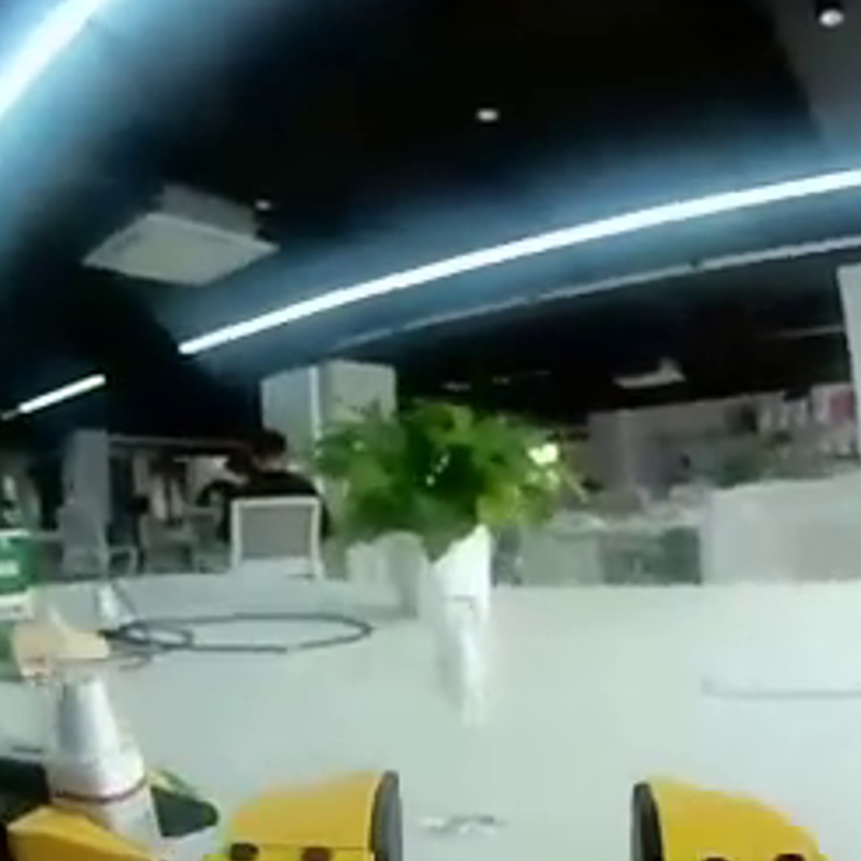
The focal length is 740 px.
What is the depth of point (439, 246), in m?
4.155
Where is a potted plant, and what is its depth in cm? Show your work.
Position in the image: (435, 474)
Opposite edges: (395, 577), (561, 466)
Size in the image = sqrt((561 - 395)^2 + (577 - 466)^2) = 200 px
True size ≈ 27.9 cm
Depth = focal length * true size / size in the image = 740 * 27.9 / 200 = 103.2 cm
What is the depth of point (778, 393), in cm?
504.2
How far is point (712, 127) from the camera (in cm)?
326.0
